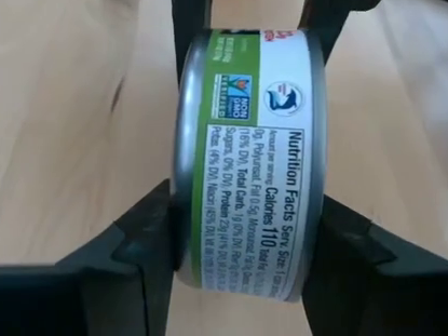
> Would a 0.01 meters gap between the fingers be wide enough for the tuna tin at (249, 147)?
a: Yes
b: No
b: No
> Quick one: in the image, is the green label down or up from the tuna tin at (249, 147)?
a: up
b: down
a: up
